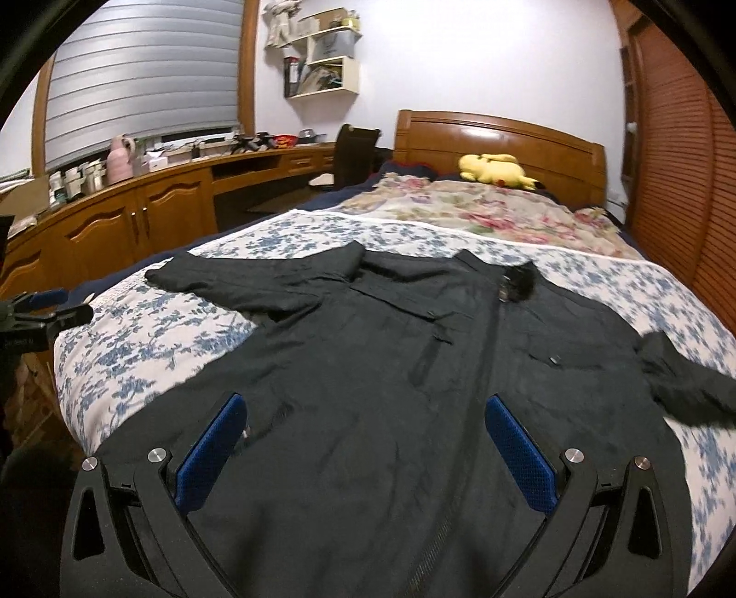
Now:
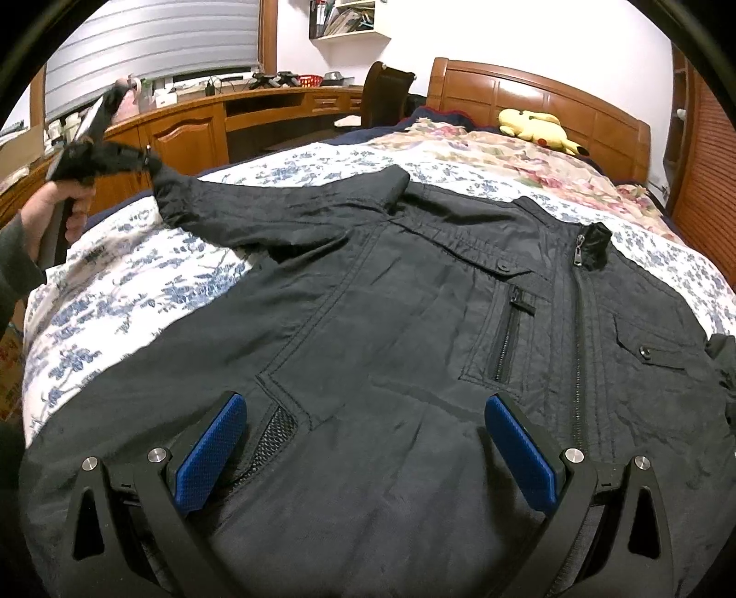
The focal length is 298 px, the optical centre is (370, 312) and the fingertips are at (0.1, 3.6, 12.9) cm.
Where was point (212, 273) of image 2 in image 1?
[228, 330]
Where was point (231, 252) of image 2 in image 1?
[239, 314]
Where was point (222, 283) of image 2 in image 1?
[236, 337]
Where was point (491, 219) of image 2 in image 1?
[429, 275]
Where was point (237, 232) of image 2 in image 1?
[241, 298]
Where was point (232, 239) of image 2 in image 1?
[238, 304]
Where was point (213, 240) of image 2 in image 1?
[223, 304]
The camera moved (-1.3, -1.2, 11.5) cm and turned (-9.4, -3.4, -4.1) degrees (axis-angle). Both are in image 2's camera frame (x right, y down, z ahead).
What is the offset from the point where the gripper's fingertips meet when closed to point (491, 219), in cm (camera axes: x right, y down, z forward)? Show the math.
In image 1: (429, 275)
Lens distortion: too large to triangulate
Depth by eye ≈ 29.5 cm
Right of the camera ≈ 13.2 cm
Down from the camera ≈ -10.2 cm
Offset = (right, down, depth) - fingertips = (13.2, -10.2, 29.5) - (0.1, 3.6, 12.9) = (13.1, -13.8, 16.6) cm
Between the fingers? no
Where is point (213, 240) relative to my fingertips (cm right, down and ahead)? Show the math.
In image 1: (223, 304)
Lens distortion: too large to triangulate
Depth by eye ≈ 28.6 cm
Right of the camera ≈ -17.2 cm
Down from the camera ≈ -7.8 cm
Offset = (right, down, depth) - fingertips = (-17.2, -7.8, 28.6) - (0.1, 3.6, 12.9) = (-17.3, -11.4, 15.7) cm
Between the fingers? no
